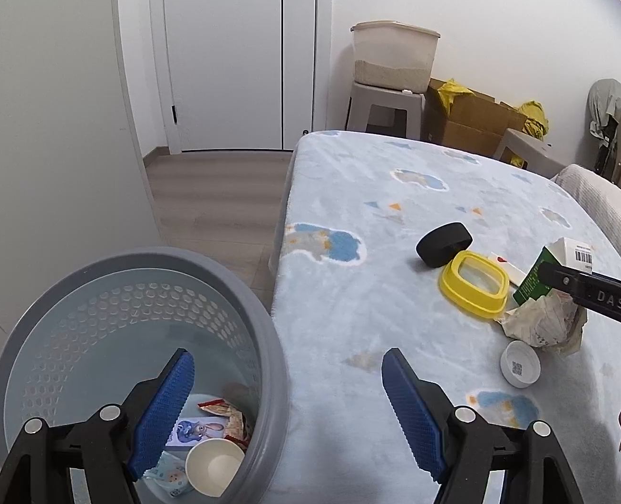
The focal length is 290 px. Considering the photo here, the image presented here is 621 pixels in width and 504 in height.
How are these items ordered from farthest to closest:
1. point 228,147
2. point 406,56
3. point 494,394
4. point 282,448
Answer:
point 228,147, point 406,56, point 494,394, point 282,448

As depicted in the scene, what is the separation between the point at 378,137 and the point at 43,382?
655 mm

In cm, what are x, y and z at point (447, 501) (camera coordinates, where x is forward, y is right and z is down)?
(3.9, 3.1, 5.1)

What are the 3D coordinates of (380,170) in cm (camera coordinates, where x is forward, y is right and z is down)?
(42.1, 10.6, -12.4)

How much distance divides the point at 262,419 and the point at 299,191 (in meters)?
0.274

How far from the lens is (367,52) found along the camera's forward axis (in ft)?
3.132

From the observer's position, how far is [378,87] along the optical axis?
1.028 m

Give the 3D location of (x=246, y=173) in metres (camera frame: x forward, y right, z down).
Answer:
(1.376, -0.308, -0.388)

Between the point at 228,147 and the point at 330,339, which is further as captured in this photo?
the point at 228,147

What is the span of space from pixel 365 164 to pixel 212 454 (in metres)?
0.445

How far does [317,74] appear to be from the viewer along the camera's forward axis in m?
1.257

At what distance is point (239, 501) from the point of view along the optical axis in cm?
10.1

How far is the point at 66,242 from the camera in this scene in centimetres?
40.5

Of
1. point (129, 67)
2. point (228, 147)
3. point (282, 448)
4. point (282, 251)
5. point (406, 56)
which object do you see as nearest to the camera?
point (282, 448)

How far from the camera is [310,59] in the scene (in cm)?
120.7

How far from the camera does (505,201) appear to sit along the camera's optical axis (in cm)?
40.7

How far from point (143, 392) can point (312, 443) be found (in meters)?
0.112

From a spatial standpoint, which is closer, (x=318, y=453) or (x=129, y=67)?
(x=318, y=453)

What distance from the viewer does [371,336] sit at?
0.205m

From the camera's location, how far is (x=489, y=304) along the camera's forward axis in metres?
0.213

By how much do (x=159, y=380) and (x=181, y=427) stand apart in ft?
1.036

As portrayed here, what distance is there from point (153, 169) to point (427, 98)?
1.466m

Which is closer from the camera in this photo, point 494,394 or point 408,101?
point 494,394
